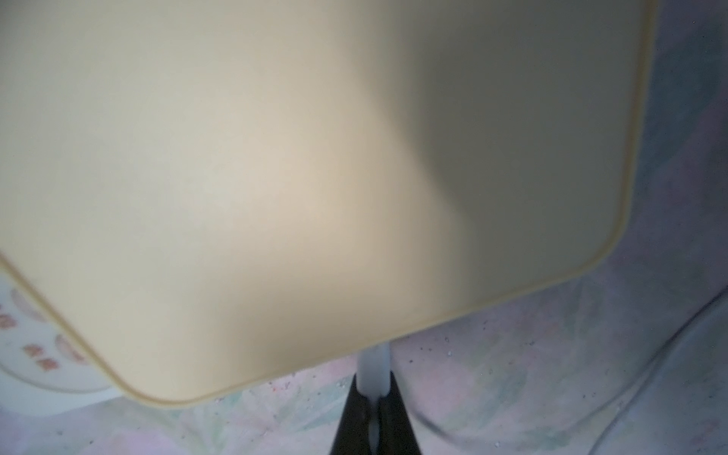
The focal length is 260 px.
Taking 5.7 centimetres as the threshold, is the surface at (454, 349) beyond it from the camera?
yes
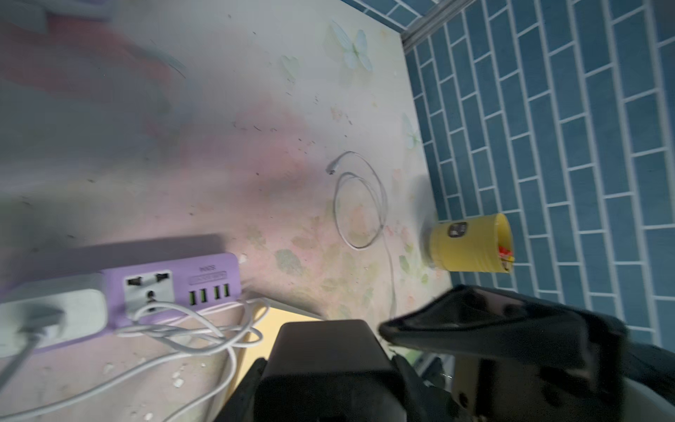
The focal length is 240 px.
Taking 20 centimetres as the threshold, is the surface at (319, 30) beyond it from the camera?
yes
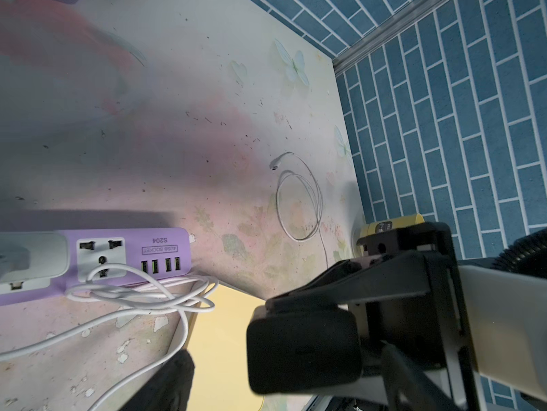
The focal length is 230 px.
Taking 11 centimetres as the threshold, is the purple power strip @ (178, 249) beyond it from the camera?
yes
